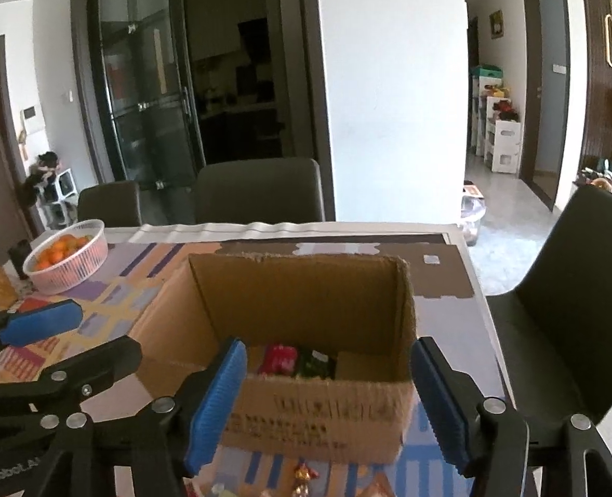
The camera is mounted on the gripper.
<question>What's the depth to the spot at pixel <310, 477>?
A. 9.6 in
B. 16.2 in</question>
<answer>A. 9.6 in</answer>
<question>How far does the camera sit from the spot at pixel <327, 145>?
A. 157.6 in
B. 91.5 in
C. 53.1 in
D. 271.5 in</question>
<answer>C. 53.1 in</answer>
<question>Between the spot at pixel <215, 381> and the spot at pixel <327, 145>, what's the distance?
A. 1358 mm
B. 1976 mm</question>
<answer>A. 1358 mm</answer>
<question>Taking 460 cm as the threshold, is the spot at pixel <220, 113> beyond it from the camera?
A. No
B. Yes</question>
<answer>A. No</answer>
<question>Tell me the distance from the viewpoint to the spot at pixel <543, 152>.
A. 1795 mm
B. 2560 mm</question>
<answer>B. 2560 mm</answer>
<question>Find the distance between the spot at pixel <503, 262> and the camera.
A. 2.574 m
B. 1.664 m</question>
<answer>B. 1.664 m</answer>
